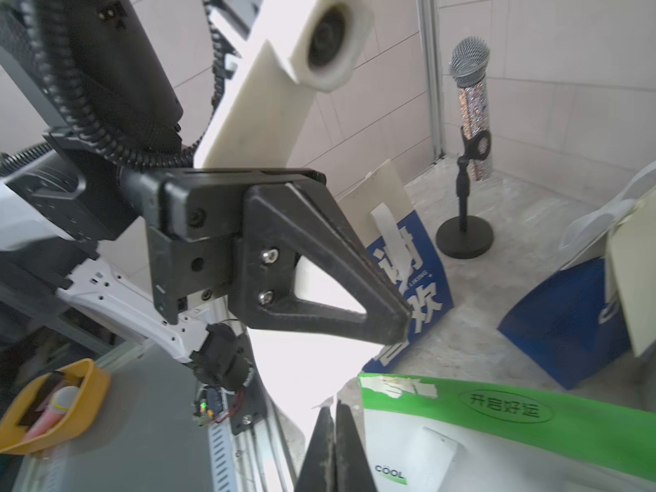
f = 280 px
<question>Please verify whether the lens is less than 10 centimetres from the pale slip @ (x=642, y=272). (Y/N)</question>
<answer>N.</answer>
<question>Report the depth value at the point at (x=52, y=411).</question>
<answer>60.1 centimetres.</answer>
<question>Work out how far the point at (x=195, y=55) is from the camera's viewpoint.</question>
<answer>56.9 centimetres.</answer>
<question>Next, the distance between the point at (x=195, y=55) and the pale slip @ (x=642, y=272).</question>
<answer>73.4 centimetres.</answer>
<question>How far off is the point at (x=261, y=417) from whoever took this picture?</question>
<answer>48.7 centimetres.</answer>
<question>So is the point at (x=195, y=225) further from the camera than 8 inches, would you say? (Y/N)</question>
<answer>N.</answer>
